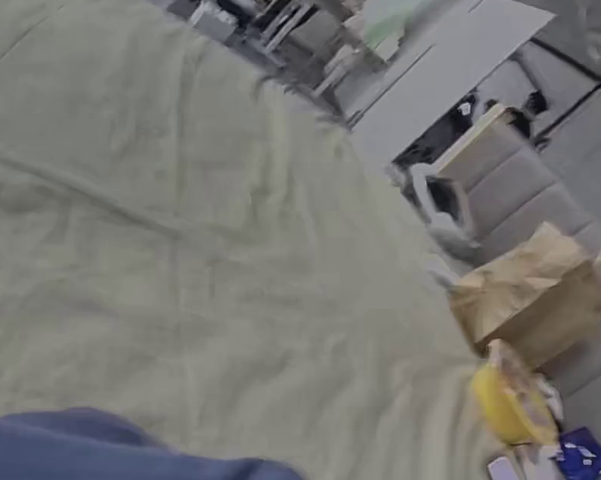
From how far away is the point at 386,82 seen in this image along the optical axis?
375.7 centimetres

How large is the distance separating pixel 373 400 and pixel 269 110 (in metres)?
0.586

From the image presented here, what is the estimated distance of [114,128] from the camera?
0.396 metres

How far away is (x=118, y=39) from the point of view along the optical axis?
0.572m

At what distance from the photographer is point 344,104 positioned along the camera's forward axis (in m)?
4.195

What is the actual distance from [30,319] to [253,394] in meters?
0.155

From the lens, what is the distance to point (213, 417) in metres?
0.247

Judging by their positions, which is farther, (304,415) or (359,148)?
(359,148)

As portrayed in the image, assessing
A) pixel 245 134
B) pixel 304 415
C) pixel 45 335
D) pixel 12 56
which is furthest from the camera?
pixel 245 134

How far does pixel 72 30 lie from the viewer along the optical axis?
49.4 centimetres

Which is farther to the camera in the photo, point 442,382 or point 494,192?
point 494,192

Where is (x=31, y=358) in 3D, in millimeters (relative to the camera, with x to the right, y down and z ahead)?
(-139, 57, 190)

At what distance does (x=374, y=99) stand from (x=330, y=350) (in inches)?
145.99

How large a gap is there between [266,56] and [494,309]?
3.756 meters

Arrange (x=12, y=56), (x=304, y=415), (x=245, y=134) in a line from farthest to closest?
(x=245, y=134), (x=12, y=56), (x=304, y=415)

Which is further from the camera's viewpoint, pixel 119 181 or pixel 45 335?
pixel 119 181

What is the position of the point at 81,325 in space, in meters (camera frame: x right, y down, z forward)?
(-0.126, 0.046, 0.227)

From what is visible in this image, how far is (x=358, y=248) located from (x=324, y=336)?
0.244 metres

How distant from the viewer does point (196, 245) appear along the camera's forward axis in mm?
360

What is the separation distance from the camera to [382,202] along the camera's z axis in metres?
0.898

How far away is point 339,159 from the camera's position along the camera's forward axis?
895mm

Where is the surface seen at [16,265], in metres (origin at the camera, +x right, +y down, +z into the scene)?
(-0.166, 0.010, 0.220)

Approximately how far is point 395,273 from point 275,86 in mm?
559
